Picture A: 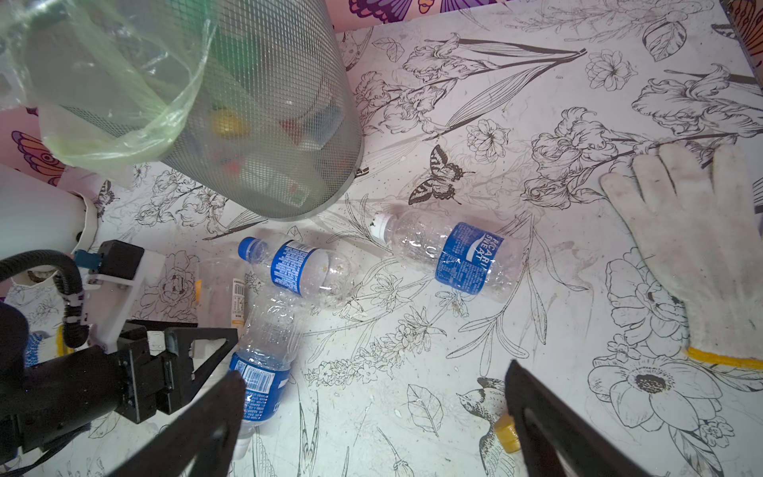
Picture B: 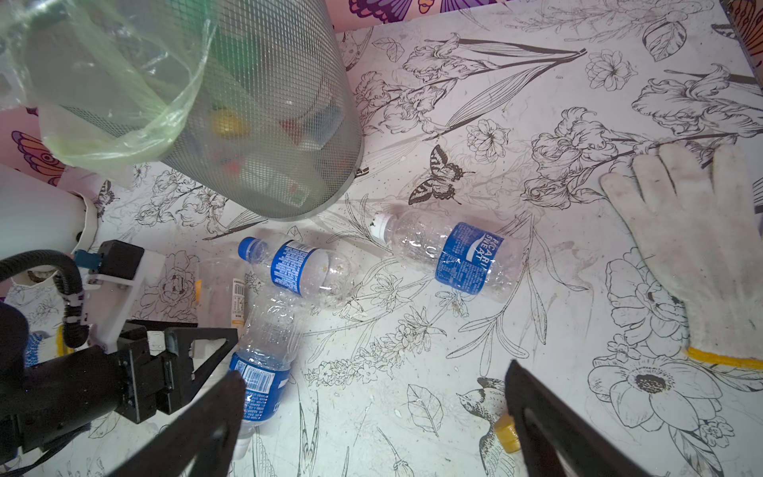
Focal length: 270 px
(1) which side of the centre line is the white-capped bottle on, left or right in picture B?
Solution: left
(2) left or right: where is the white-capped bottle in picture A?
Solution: left
